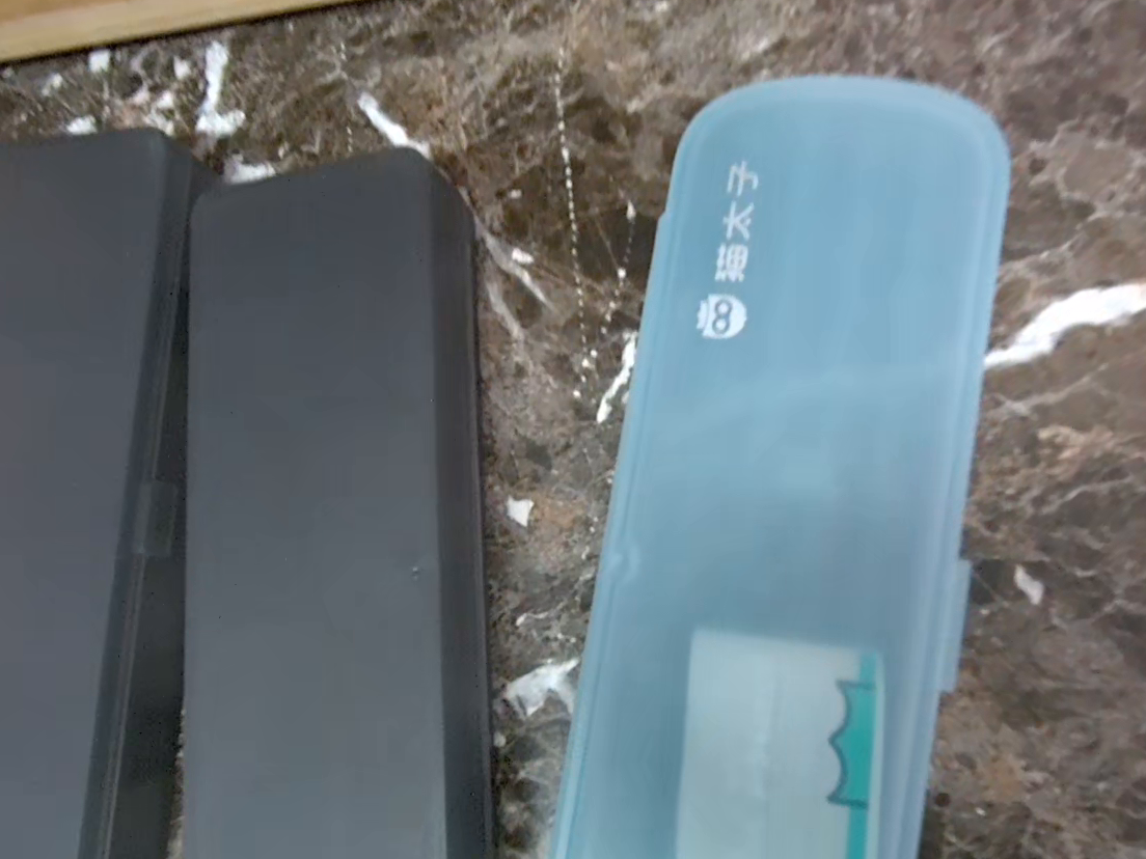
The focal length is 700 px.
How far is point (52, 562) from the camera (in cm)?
17.9
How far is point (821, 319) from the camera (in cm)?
15.5
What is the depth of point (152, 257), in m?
0.18
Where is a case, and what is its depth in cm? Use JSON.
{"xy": [782, 571], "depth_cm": 15.1}
